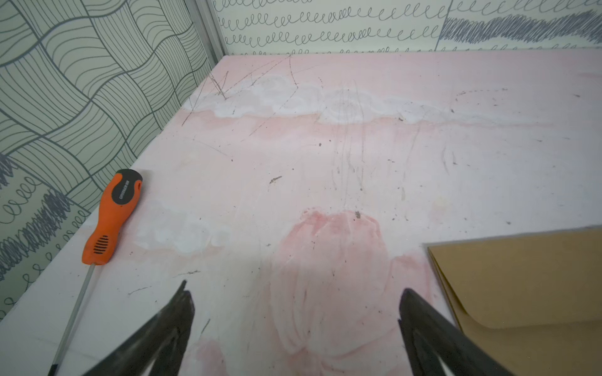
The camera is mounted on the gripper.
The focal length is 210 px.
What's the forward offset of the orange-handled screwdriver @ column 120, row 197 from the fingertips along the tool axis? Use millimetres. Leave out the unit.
102
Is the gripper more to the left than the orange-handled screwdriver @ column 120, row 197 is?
No
